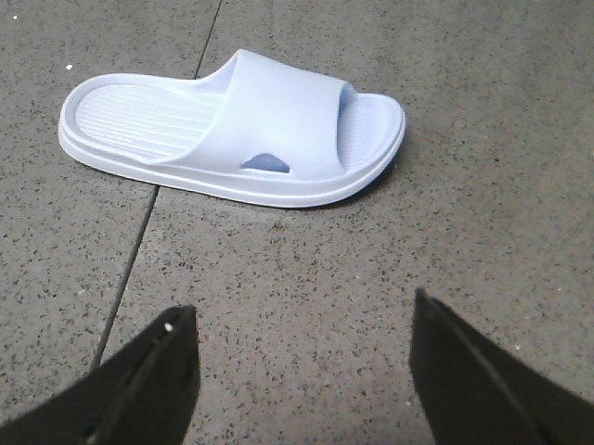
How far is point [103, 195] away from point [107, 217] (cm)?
The direct distance between point [103, 195] and point [107, 217] works out to 2.0 centimeters.
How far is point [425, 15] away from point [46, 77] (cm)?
The direct distance between point [425, 15] and point [46, 77] works out to 35.6 centimeters.
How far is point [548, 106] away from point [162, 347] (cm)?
The direct distance between point [548, 106] and point [162, 347] works out to 38.3 centimeters.
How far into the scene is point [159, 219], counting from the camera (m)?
The distance from the camera to point [159, 219] is 0.298 meters.
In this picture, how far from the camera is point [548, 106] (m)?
In camera coordinates, point [548, 106] has a depth of 0.373 meters.
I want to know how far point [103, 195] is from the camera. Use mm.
Point [103, 195] appears at a camera distance of 310 millimeters.
